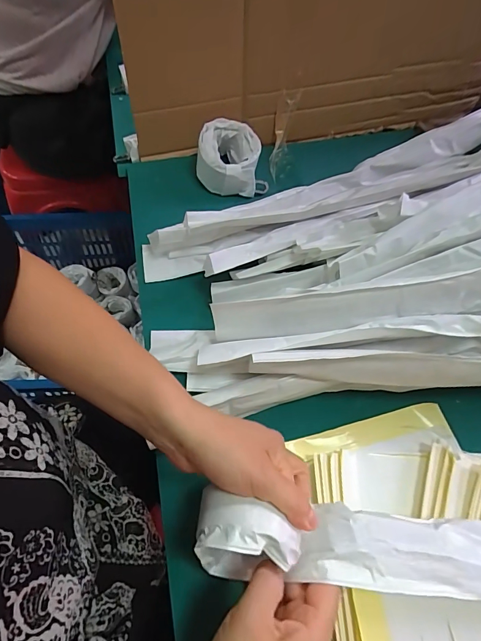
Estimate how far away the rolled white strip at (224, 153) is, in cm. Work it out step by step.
Opposite edges: (227, 119), (227, 196)
Real size ≈ 11.3 cm
Size in pixels = 196 - 119 = 77 px
Focal length ≈ 380 px
Distance from the camera = focal length * real size / size in pixels = 380 * 11.3 / 77 = 55.8 cm
